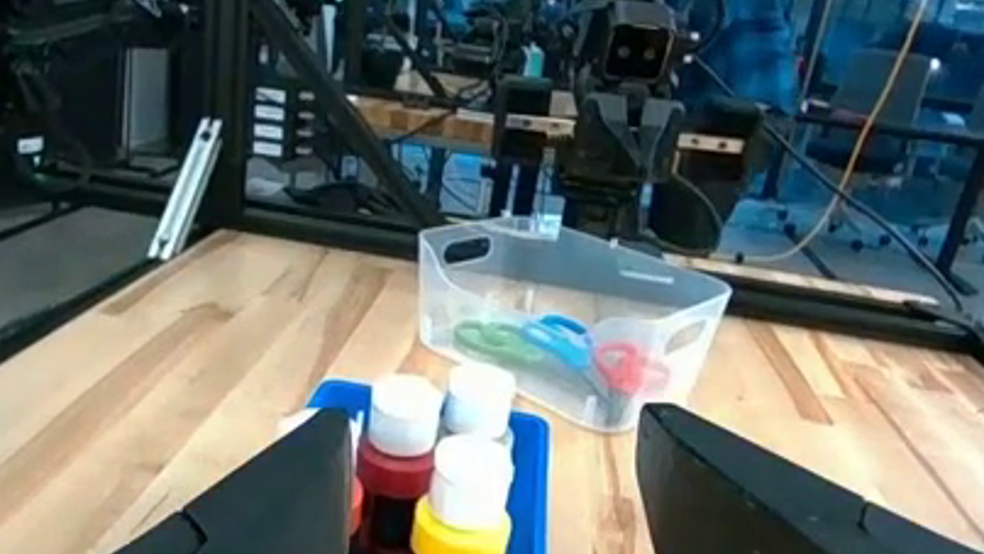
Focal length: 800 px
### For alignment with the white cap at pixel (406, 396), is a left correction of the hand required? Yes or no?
Yes.

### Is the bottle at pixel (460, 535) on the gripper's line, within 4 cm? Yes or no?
No.

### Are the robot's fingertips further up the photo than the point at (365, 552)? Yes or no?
Yes.

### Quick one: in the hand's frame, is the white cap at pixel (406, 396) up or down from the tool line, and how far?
Down: 7.9 cm.

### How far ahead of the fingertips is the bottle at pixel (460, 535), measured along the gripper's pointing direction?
12.6 cm.

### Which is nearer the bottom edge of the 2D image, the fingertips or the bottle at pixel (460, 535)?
The bottle at pixel (460, 535).

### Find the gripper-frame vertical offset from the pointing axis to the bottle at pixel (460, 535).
Down: 10.6 cm.

